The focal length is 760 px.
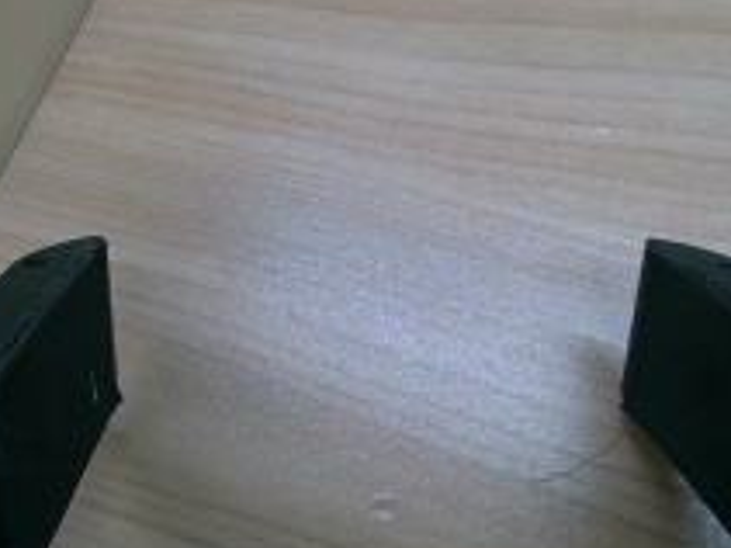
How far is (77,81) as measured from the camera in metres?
0.137

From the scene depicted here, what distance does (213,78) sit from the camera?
13.7 cm

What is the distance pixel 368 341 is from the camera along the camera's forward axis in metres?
0.112

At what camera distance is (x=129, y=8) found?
14.6 centimetres

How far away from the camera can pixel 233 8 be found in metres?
0.145

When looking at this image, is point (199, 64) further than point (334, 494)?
Yes

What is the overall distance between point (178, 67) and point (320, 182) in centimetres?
3.9

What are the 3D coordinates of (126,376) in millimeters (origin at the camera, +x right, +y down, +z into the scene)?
(-36, 15, 110)

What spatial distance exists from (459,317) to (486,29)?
2.36 inches

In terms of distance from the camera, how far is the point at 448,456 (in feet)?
0.343

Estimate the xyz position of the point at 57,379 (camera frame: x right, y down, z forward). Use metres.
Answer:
(-0.031, 0.011, 0.074)

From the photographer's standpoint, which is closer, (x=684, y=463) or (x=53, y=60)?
(x=684, y=463)

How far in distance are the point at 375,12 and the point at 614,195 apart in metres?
0.058

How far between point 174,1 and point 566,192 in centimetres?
8.5

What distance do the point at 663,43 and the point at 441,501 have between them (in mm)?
92

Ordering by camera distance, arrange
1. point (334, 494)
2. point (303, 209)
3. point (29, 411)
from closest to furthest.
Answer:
1. point (29, 411)
2. point (334, 494)
3. point (303, 209)

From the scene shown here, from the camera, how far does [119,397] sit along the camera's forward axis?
10.8cm

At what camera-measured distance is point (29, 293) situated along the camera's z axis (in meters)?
0.075

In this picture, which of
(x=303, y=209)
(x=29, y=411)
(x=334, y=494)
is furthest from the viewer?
(x=303, y=209)

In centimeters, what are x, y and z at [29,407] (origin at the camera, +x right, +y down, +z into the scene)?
(-3.1, 1.2, 6.7)

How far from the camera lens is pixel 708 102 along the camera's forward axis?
0.437ft

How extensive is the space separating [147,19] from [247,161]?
42 millimetres

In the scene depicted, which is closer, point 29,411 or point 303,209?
point 29,411
